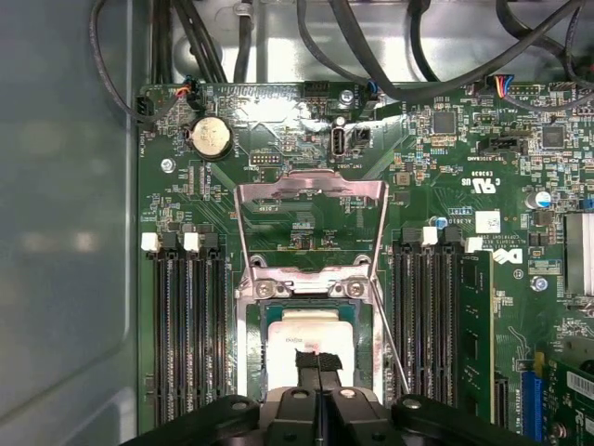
Question: Not the length, the width: how wide is the coin battery? Roughly is fine. Reply in plain English.
Answer: Something like 2 cm.

Question: Work out how far the cpu is from the camera's viewpoint. Roughly is fine. Reply in plain English.
Answer: Approximately 18 cm.

Question: dist the green memory stick @ (475, 325) to the cpu @ (306, 329)? Roughly is fine. Reply in plain English.
Answer: Around 8 cm.

